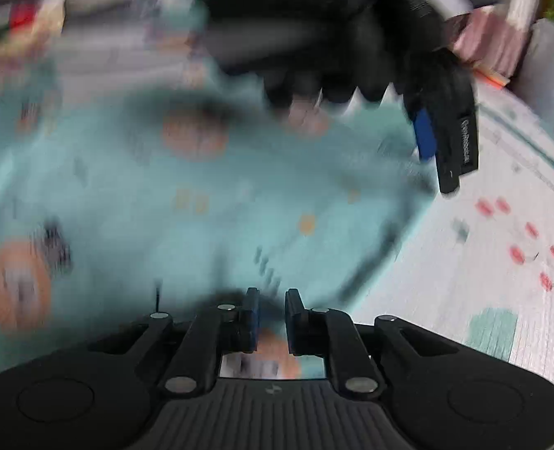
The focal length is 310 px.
nearer item, the surface at (452, 377) vs the play mat at (481, 274) ... the surface at (452, 377)
sensor-to-teal printed garment at (176, 201) distance ... 0.215 m
the surface at (112, 290) z distance from camera ... 0.161 m
camera distance the surface at (31, 109) minus the surface at (370, 359) ... 0.211 m
the surface at (523, 321) rearward offset from the surface at (15, 265) ... 0.041 m
viewer distance to the surface at (363, 130) ... 0.335 m
